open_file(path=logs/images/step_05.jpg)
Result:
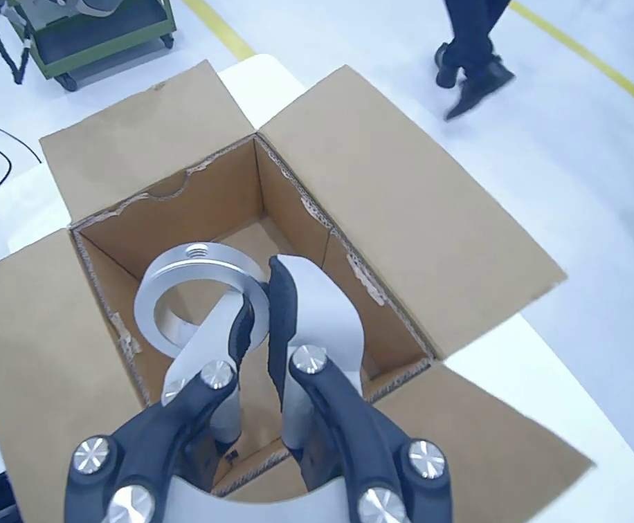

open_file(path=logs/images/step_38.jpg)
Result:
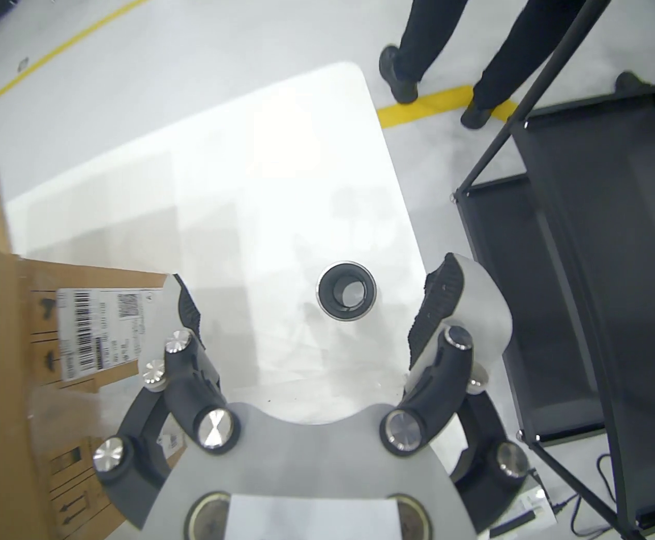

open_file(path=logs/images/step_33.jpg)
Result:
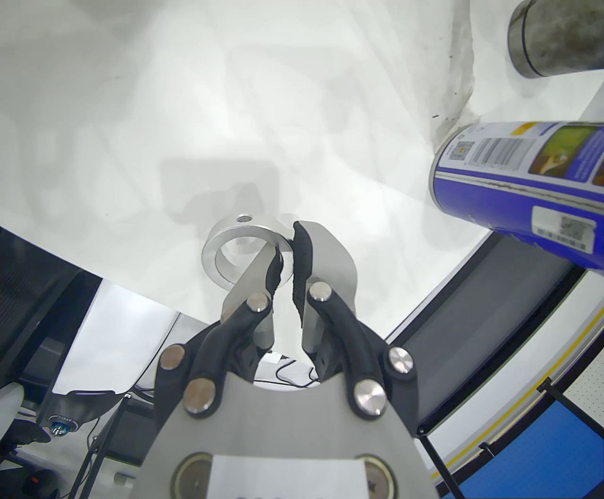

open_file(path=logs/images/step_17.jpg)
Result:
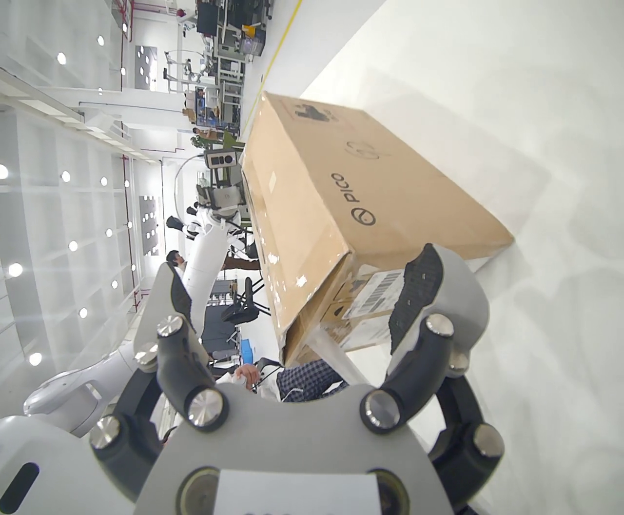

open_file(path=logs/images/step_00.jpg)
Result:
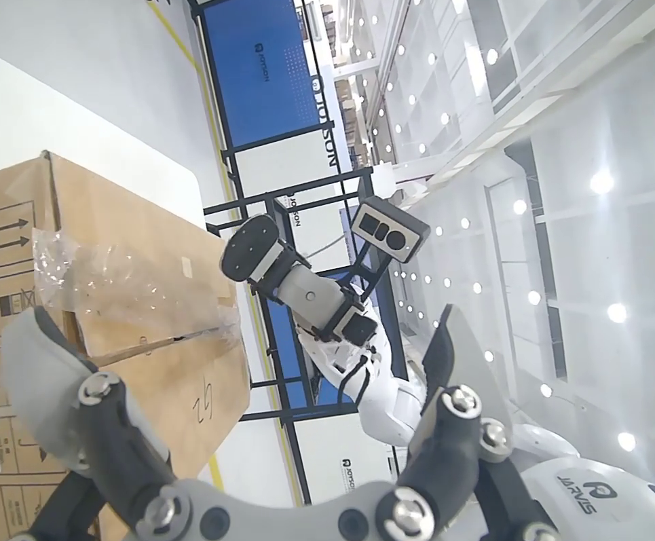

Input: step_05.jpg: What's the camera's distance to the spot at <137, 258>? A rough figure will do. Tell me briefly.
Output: It's about 0.41 m away.
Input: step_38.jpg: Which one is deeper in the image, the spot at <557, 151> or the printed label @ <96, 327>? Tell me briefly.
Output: The spot at <557, 151>, I'd say.
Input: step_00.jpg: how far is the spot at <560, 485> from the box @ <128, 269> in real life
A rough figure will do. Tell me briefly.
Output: Estimated: 0.55 m.
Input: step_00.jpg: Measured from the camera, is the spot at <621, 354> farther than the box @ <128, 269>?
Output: yep
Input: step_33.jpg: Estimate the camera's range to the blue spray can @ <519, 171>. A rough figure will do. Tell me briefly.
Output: I'd estimate 0.09 m.
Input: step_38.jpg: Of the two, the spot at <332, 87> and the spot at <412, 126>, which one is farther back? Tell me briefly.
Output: The spot at <412, 126> is deeper.
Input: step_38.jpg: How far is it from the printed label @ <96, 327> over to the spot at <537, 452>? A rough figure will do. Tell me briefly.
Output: Estimated: 1.05 m.
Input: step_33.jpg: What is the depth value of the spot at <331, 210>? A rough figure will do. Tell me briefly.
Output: Around 0.15 m.
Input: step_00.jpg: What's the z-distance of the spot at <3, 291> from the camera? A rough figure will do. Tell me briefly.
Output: It's about 0.13 m away.
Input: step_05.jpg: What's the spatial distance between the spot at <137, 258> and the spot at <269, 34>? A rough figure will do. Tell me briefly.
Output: Close to 1.66 m.
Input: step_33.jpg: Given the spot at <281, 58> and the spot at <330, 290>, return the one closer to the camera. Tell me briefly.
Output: The spot at <330, 290>, it seems.
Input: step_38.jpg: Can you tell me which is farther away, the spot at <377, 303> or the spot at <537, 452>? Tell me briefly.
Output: The spot at <537, 452>, it's more distant.
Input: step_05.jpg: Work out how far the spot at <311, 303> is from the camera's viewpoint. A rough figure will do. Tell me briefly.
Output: 0.10 m.
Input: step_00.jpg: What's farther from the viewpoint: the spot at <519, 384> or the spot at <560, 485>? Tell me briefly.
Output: The spot at <519, 384> is farther.
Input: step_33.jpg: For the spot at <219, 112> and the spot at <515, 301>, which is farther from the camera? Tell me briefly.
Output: Farther: the spot at <515, 301>
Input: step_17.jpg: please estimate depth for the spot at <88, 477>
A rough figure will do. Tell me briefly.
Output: About 0.29 m.
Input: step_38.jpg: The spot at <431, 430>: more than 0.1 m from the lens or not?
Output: nope
